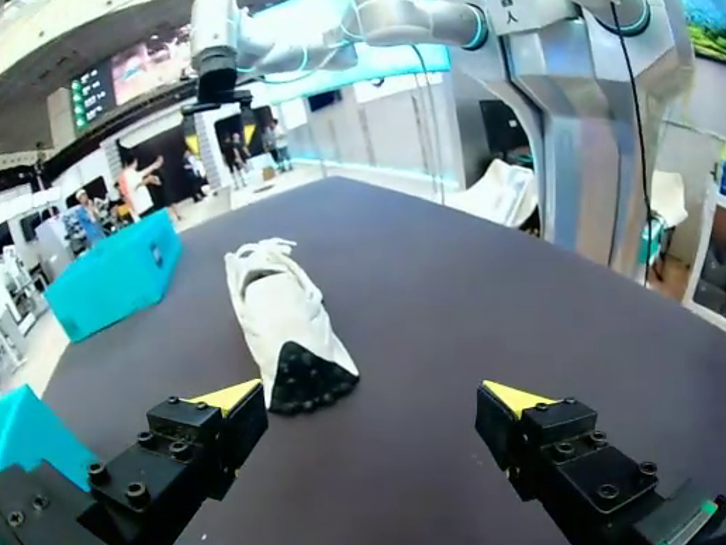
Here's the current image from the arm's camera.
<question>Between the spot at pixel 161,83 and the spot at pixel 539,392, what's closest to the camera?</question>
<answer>I'd say the spot at pixel 539,392.</answer>
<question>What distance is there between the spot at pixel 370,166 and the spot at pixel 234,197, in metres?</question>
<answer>Best guess: 2.86 meters.</answer>
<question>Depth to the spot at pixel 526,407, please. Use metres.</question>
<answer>Looks like 0.07 meters.</answer>
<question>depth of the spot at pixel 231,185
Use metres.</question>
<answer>Close to 6.00 meters.</answer>
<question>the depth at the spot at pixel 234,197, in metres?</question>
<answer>About 5.59 meters.</answer>
